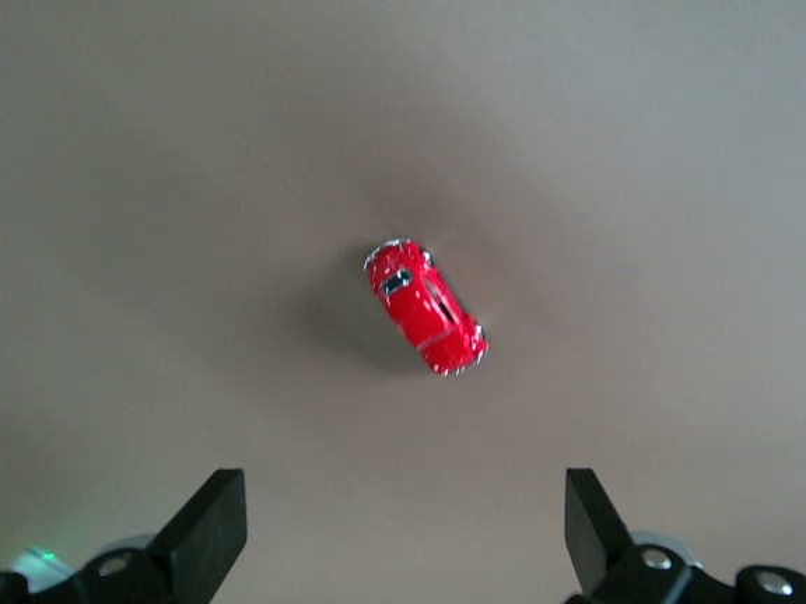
Up or down in the image to point at the red beetle toy at (426, 306)?

Up.

Project the fingertip-to-red beetle toy at (426, 306) vector onto the approach axis: how long is it? A rough figure will do.

20 centimetres.

